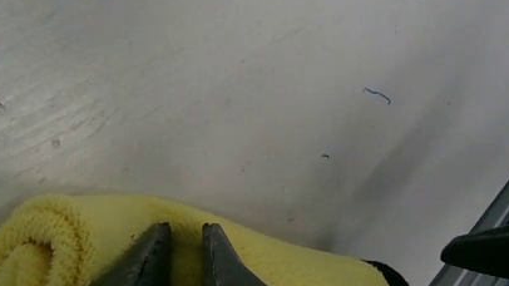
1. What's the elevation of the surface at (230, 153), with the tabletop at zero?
0.0 centimeters
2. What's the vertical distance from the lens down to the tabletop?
12.9 centimeters
